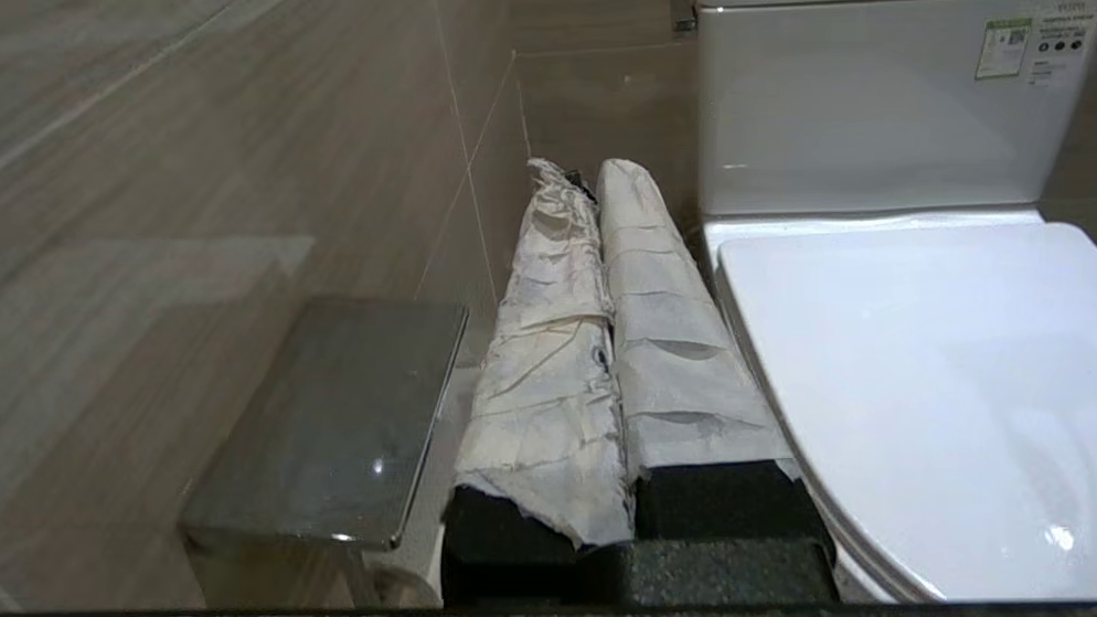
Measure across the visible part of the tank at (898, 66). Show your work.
Actual size ≈ 41.3 cm
Endpoints: (701, 76), (1093, 57)
Size in the image = √((1093 - 701)² + (76 - 57)²) = 392 px
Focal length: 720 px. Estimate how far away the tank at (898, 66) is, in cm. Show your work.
Distance = focal length · actual size / size in the image = 720 · 41.3 / 392 = 75.9 cm
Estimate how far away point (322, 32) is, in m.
0.489
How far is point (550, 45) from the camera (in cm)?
111.1
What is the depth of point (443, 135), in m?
0.759
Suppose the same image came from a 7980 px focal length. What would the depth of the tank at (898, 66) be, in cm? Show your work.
Distance = focal length · actual size / size in the image = 7980 · 41.3 / 392 = 840.8 cm
